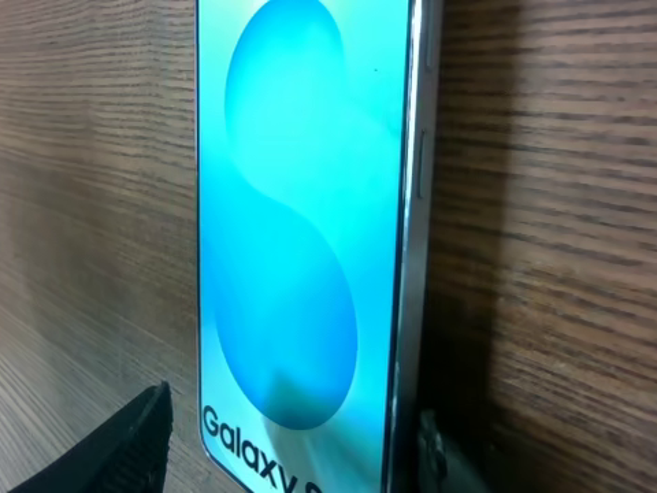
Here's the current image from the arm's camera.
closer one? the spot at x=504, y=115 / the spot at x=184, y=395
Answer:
spot at x=504, y=115
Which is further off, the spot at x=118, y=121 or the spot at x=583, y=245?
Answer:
spot at x=118, y=121
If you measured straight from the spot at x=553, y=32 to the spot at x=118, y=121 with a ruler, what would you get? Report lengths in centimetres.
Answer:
13.4
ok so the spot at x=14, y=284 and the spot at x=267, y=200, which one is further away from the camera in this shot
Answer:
spot at x=14, y=284
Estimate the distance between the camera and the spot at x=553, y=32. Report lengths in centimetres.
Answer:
7.8
